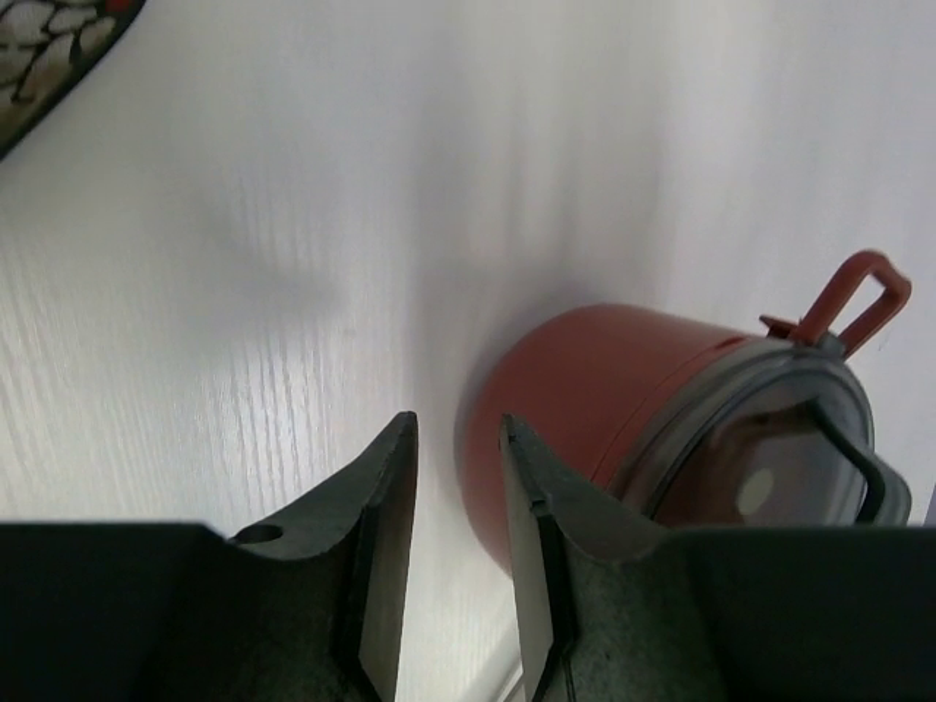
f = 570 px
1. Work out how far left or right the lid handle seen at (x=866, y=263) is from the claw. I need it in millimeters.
134 mm right
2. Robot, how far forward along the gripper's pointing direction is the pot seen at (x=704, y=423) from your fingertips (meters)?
~0.015 m
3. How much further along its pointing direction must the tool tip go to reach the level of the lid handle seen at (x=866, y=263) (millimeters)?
~65 mm
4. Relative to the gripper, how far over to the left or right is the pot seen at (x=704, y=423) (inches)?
2.9 in right
